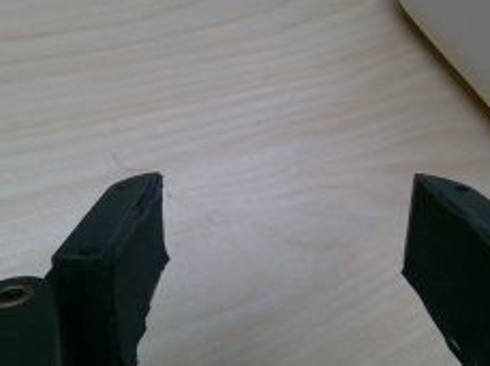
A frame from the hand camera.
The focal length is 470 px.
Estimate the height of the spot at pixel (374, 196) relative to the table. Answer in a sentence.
The spot at pixel (374, 196) is 0.0 cm above the table.
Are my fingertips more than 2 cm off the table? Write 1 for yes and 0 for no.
1
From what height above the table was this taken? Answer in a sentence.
The lens's height over the table is 13.8 cm.
